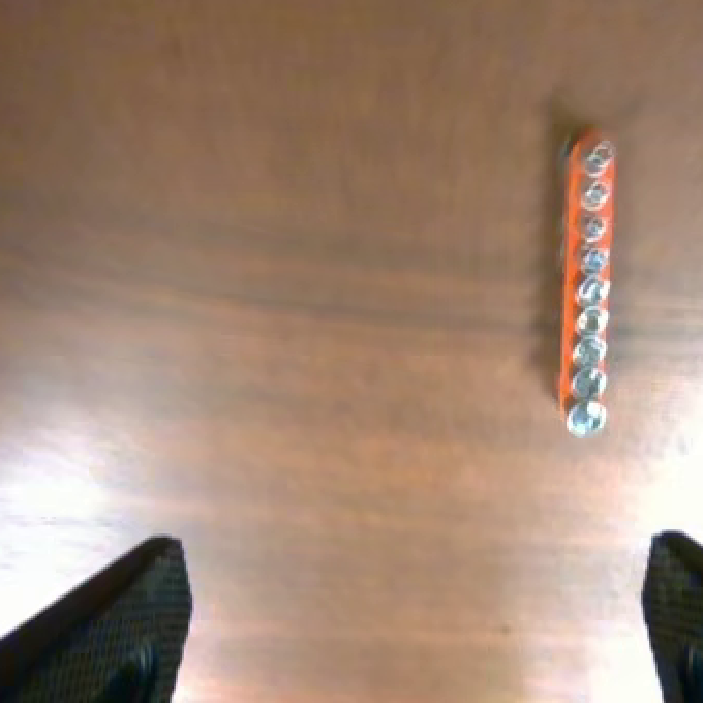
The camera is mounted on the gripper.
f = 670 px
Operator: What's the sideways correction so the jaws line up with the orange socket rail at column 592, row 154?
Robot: 0.063m right
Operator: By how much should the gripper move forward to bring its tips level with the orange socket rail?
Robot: 0.181m
